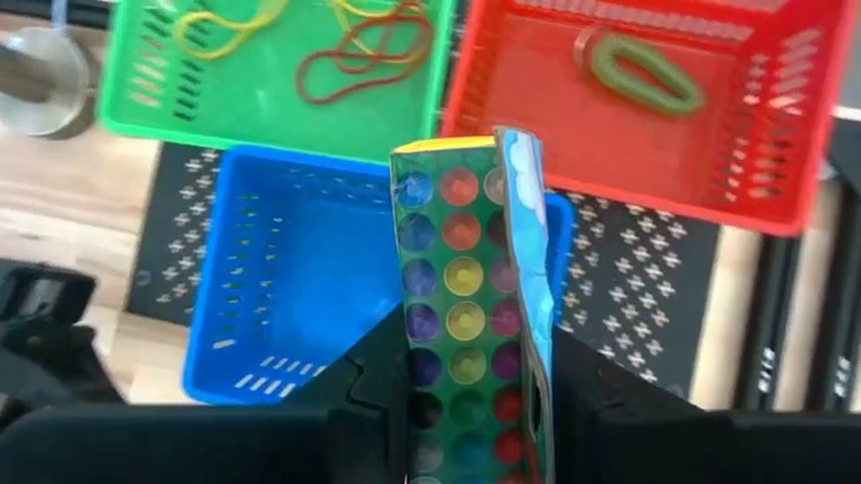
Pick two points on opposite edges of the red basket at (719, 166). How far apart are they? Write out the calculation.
Physical size ≈ 15.2 cm
Edges: (463, 44), (829, 121)
Size in the image = √((829 − 463)² + (121 − 44)²) = 374 px
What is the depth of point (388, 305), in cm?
23.8
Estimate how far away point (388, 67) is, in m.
0.243
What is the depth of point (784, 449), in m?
0.034
